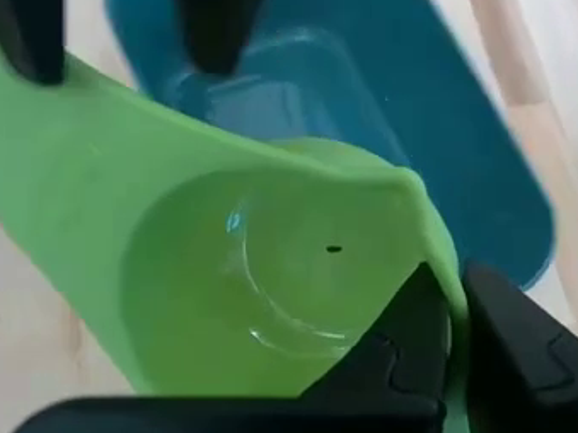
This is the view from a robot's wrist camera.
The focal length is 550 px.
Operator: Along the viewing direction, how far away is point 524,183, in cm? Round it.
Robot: 25
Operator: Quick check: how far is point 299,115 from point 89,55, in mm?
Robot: 114
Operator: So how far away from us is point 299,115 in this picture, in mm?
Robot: 321
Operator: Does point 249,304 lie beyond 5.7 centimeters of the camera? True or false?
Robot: True
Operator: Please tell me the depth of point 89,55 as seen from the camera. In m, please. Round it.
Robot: 0.31
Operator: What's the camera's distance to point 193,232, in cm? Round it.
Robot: 11
